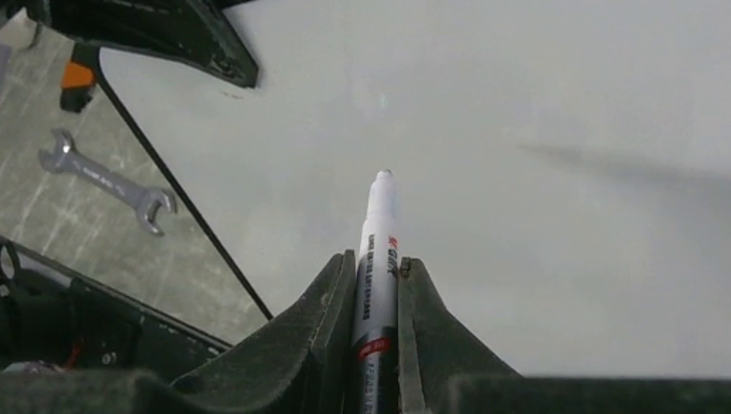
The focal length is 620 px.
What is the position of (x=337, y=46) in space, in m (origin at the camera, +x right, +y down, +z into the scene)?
(-0.010, -0.061, 0.235)

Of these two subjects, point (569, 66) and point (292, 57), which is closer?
point (569, 66)

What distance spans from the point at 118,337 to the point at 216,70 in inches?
16.33

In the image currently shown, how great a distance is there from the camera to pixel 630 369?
1.044 feet

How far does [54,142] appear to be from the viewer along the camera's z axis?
2.286 feet

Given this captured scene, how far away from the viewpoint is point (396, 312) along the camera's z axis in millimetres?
117

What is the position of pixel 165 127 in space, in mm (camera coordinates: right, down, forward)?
(-98, -40, 310)

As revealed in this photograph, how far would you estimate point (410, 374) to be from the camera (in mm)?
80

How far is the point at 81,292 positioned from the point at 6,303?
0.068 meters

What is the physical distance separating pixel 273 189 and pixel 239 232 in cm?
5.1

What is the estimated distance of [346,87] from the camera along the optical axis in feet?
0.814

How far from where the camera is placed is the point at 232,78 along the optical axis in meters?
0.260

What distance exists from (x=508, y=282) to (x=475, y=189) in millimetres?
64

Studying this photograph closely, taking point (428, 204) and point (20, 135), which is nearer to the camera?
point (428, 204)

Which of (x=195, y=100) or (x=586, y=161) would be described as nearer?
(x=586, y=161)

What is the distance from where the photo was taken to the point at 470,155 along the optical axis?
9.87 inches

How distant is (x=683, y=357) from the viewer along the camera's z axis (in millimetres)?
295
